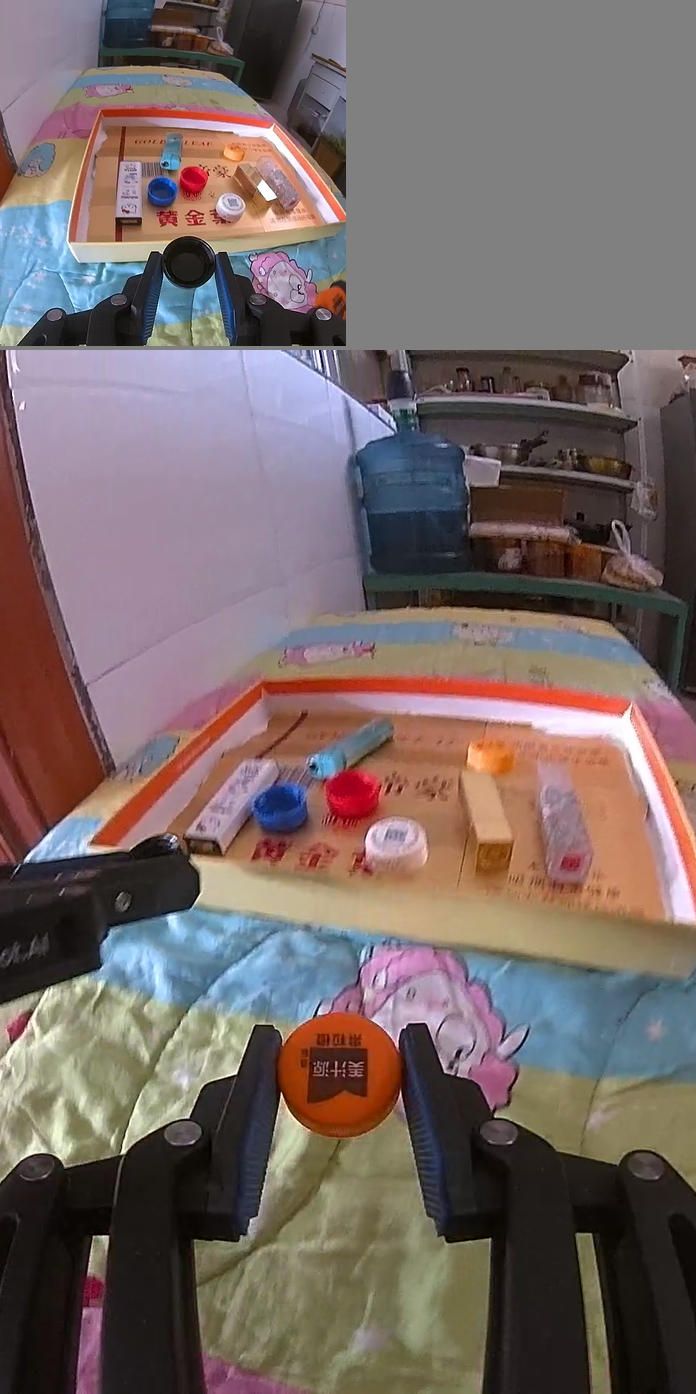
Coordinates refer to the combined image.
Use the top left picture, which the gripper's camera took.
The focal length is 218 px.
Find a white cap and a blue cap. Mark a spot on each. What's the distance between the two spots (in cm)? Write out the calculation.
White cap: pixel (230, 205), depth ~ 21.7 cm
Blue cap: pixel (162, 191), depth ~ 22.4 cm
Offset in the image plane ~ 7.1 cm
Depth offset = 22.4 - 21.7 = 0.7 cm
Distance = sqrt(offset in the image plane**2 + depth offset**2) = sqrt(7.1**2 + 0.7**2) = 7.1 cm
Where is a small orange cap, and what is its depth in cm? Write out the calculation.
Location: (233, 151)
Edges: (224, 148), (244, 155)
Size in the image = sqrt((244 - 224)**2 + (155 - 148)**2) = 21 px
Actual size ~ 2.9 cm
Depth = focal length * actual size / size in the image = 218 * 2.9 / 21 = 30.1 cm
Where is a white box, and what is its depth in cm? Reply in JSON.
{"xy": [129, 191], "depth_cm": 20.4}
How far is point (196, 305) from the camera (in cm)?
15.7
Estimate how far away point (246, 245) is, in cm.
18.6
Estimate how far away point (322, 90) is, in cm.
115.6
